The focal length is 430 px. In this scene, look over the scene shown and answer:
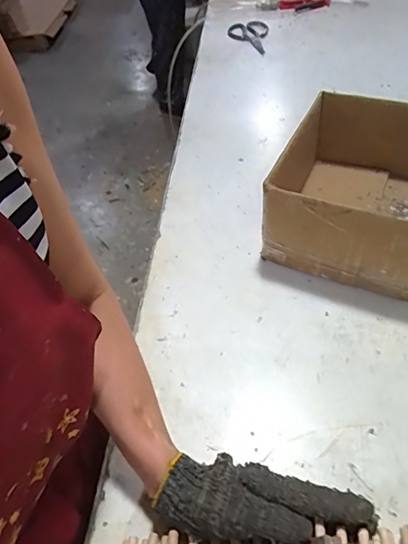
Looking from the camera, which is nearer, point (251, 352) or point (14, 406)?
point (14, 406)

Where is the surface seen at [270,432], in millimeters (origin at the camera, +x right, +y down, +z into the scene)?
(70, 166, 448)

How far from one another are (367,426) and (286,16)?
1065mm

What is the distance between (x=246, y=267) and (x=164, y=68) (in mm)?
1930

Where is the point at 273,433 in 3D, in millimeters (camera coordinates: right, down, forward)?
(73, 167, 447)

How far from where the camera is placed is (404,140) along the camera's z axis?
652 millimetres

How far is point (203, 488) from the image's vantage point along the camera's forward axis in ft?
1.145

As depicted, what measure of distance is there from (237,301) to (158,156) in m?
1.928

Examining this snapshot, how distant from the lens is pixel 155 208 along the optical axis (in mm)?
1997

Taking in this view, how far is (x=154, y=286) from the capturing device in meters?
0.591

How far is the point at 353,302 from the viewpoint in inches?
21.52

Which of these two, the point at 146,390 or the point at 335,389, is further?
the point at 335,389

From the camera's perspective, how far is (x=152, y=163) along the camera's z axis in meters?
2.271

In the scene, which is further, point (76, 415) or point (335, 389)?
point (335, 389)

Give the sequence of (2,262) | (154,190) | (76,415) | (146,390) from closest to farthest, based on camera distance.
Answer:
1. (2,262)
2. (76,415)
3. (146,390)
4. (154,190)

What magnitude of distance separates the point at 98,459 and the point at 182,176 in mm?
467

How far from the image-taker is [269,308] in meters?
0.551

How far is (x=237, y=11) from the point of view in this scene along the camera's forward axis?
116.9cm

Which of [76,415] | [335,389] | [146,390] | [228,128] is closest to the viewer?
[76,415]

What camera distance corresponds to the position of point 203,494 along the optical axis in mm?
346

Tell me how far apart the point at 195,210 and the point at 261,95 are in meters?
0.371

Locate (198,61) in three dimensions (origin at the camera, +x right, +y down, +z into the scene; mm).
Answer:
(-12, -489, 1003)

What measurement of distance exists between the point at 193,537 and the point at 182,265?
0.343 meters
